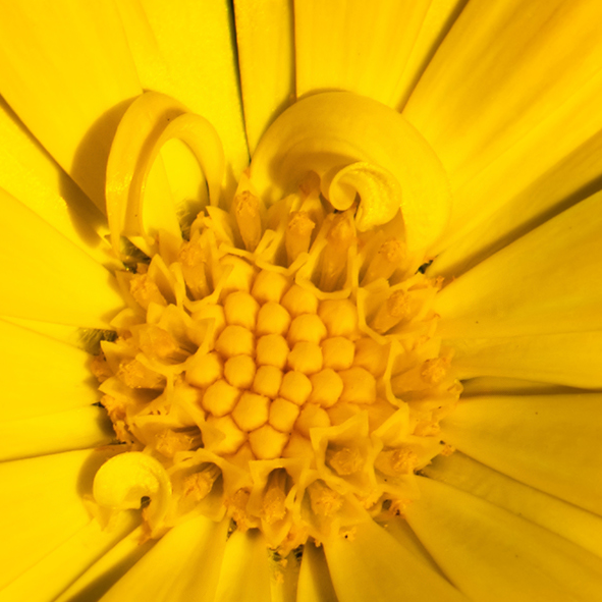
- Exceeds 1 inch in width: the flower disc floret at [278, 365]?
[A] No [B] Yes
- A
